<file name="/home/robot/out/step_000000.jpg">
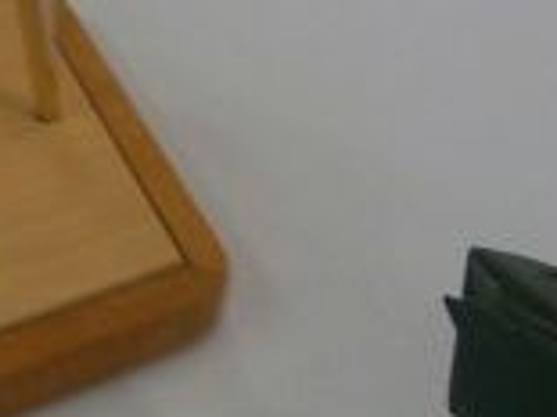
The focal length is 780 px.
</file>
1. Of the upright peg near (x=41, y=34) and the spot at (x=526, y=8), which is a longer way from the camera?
spot at (x=526, y=8)
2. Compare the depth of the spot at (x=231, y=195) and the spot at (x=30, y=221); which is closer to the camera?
spot at (x=30, y=221)
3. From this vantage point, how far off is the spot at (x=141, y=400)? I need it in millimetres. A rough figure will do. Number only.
164
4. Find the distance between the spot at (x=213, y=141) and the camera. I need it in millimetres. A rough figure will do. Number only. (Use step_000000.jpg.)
214
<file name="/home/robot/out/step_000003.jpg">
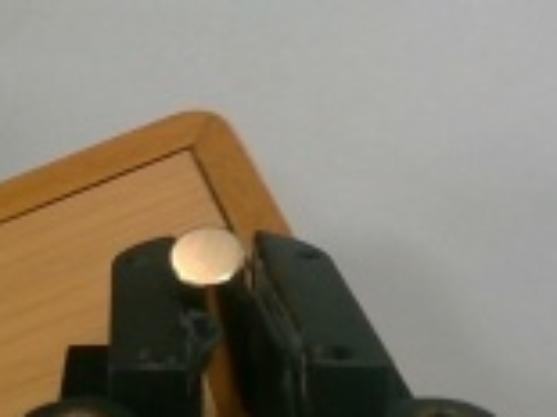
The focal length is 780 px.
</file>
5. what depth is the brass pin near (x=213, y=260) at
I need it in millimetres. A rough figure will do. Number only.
89
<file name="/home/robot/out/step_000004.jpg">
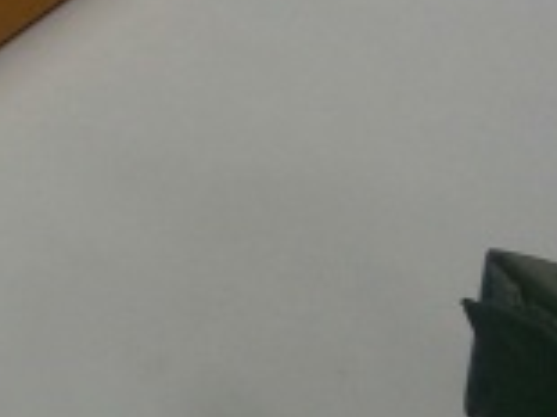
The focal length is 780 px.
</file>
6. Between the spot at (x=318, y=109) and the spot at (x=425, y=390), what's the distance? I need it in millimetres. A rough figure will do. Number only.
77
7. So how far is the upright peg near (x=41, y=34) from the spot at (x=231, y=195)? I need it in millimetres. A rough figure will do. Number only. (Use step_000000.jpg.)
63
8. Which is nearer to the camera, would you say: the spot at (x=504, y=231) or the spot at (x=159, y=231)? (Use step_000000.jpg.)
spot at (x=159, y=231)
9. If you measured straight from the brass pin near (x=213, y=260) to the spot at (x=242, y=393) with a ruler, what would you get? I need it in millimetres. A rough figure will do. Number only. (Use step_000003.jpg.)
16
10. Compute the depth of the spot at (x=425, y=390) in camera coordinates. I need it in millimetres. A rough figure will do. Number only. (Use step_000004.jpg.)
150
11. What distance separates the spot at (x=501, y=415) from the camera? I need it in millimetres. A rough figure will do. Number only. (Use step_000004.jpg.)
93
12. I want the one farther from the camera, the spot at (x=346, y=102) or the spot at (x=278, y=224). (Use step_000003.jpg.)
spot at (x=346, y=102)
